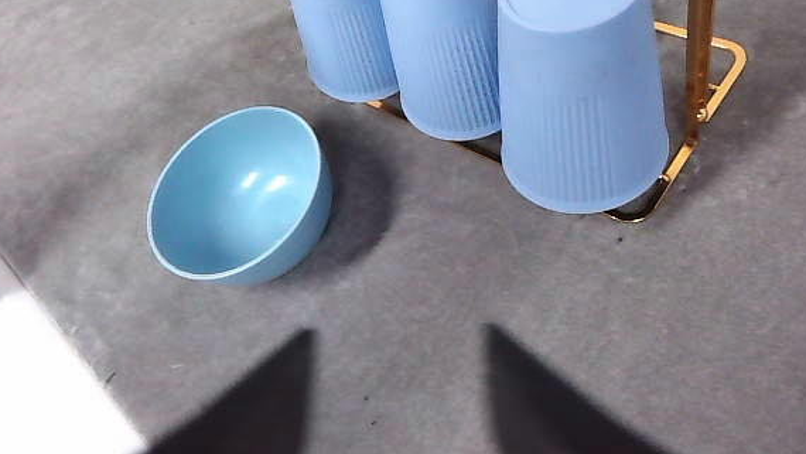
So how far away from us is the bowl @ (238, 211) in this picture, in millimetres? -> Somewhere near 437 mm.
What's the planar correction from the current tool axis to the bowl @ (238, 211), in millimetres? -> The gripper should go 108 mm left and 97 mm down.
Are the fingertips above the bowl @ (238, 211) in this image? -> No.
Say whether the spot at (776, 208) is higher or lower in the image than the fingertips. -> The spot at (776, 208) is higher in the image.
